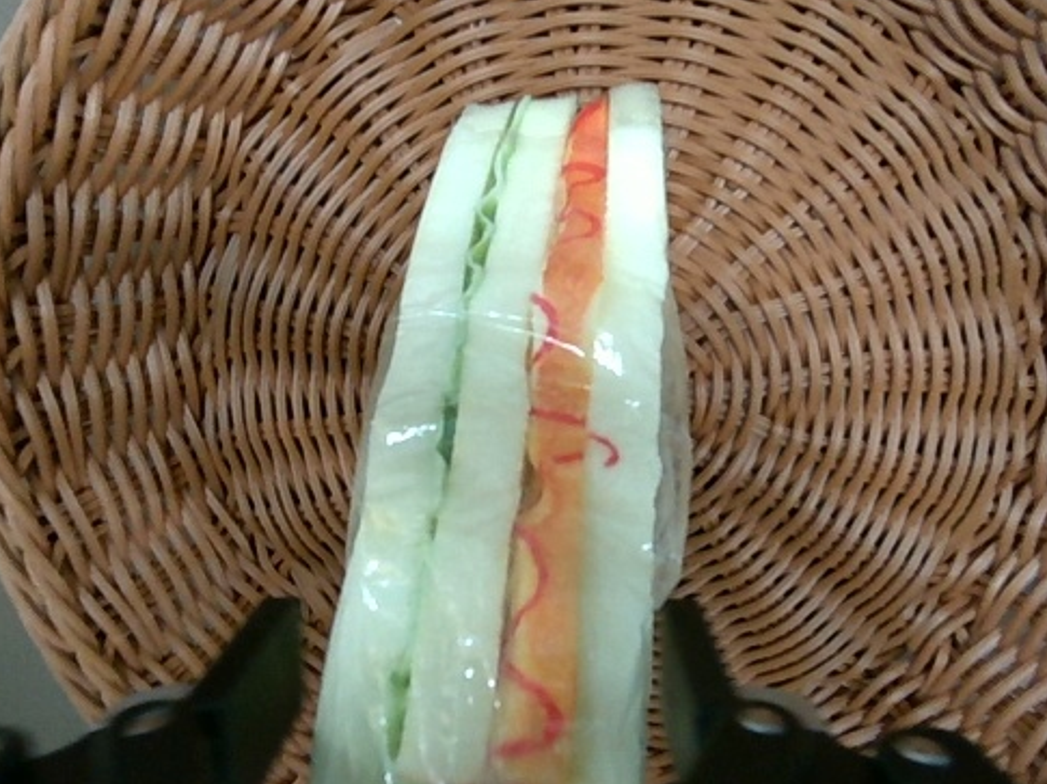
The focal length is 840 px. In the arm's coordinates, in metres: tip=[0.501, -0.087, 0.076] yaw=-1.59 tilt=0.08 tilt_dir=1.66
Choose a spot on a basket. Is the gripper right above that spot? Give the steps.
Basket: pixel (937, 55)
Spot straight below the gripper: (485, 631)
Error right in the image ≈ 0.101 m
Error up in the image ≈ 0.116 m
Image right, in the arm's axes = (cos(yaw), sin(yaw)) = (cos(-1.59), sin(-1.59)) = (-0.019, -1.000)
Image up, in the arm's axes = (-sin(yaw), cos(yaw)) = (1.000, -0.019)
Move = error right × image right + error up × image up = 0.101 × (-0.019, -1.000) + 0.116 × (1.000, -0.019) = (0.114, -0.103) m
New position = tip + move = (0.501, -0.087) + (0.114, -0.103) = (0.615, -0.190) m
Length of the move = √(0.114² + (-0.103)²) = 0.154 m
Lined up (within 0.02 m)? 0.154 ≥ 0.02, so no
